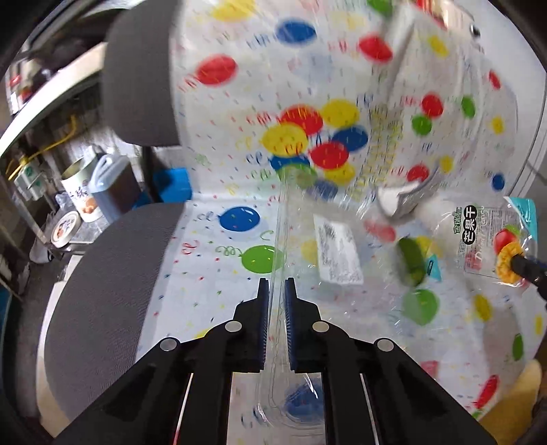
the balloon-print cover located at x=238, y=219 depth from viewpoint = 26.1 centimetres
lens-to-jug located at x=112, y=185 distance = 55.0 centimetres
the blue box located at x=171, y=185 camera range = 81.8 centimetres
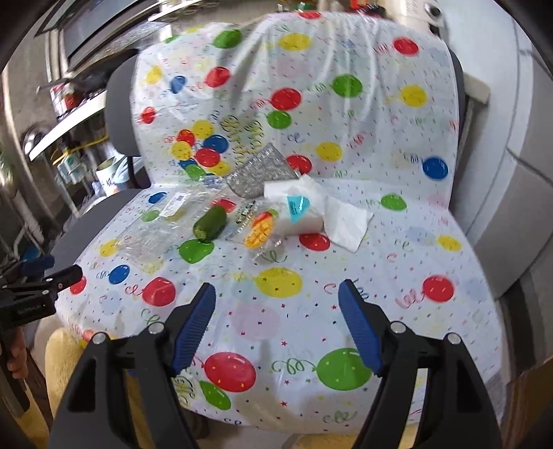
the loose tissue located at x=345, y=225 depth from viewpoint = 30.1 centimetres
lens-to-tissue pack located at x=297, y=210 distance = 25.1 centimetres
the point at x=282, y=173 camera range = 32.8 centimetres
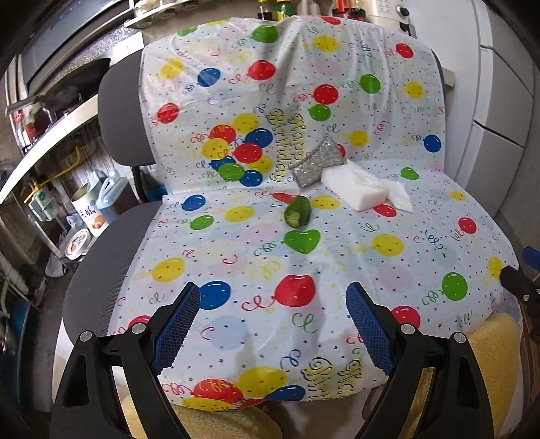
the crumpled white tissue located at x=398, y=196 depth from viewpoint = 32.7 centimetres
lens-to-balloon-print cover located at x=337, y=270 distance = 22.3 centimetres
the point at x=127, y=183 camera range = 78.0 centimetres
